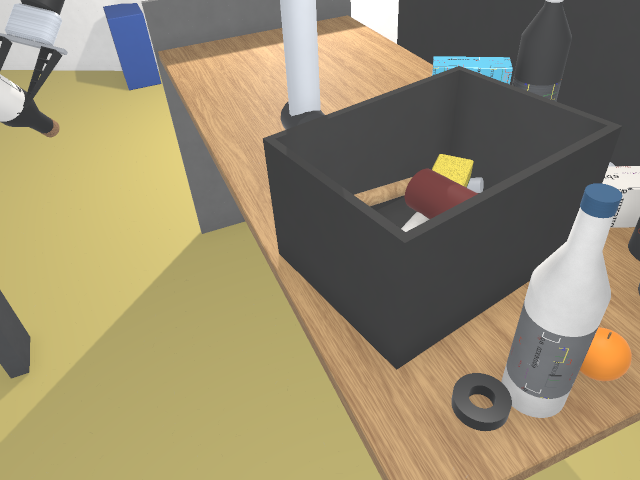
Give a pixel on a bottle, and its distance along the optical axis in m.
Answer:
(562,310), 0.504 m

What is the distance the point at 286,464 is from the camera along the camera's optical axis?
139.1 cm

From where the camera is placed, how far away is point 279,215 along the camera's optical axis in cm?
80.4

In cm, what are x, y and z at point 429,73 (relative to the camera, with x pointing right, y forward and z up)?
(30.6, 143.5, 46.6)

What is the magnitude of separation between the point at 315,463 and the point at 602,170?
3.427 ft

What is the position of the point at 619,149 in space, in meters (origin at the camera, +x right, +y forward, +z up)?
(0.728, 1.248, 0.220)

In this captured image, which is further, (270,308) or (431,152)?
(270,308)

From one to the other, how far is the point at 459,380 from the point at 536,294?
17.5 cm

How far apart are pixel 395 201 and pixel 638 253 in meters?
0.41

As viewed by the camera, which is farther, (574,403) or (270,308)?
(270,308)

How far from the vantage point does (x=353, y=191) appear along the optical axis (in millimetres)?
887

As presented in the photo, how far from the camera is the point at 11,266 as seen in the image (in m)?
2.10

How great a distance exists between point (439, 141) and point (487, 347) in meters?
0.42

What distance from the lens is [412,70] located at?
57.40 inches

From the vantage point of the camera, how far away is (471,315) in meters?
0.73

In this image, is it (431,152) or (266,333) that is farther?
(266,333)

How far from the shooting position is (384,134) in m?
0.86

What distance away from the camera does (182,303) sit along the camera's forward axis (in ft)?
6.17
